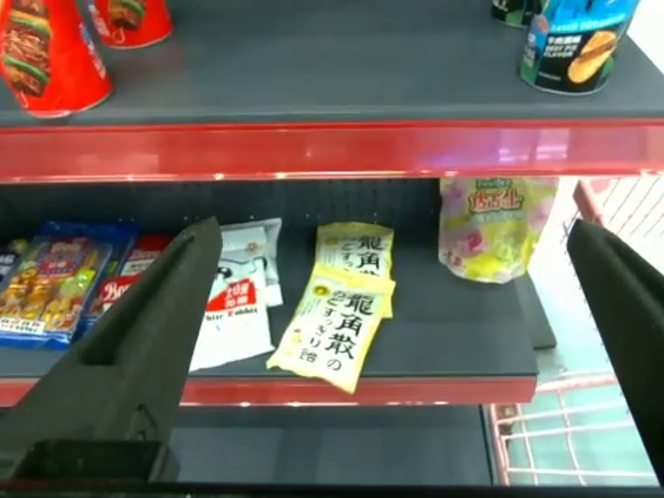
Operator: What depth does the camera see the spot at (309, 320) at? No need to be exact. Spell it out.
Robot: Sixty-eight centimetres
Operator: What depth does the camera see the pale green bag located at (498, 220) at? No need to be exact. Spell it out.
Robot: Sixty-seven centimetres
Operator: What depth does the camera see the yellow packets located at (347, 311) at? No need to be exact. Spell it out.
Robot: Sixty-eight centimetres
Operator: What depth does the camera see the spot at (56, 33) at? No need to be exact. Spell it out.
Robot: Thirty-two centimetres
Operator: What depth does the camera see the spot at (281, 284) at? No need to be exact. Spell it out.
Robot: Seventy-five centimetres
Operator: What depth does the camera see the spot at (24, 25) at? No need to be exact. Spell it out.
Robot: Thirty centimetres
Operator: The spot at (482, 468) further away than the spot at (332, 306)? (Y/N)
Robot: Y
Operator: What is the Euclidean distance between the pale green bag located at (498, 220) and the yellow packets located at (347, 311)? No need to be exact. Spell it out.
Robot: Twenty-six centimetres
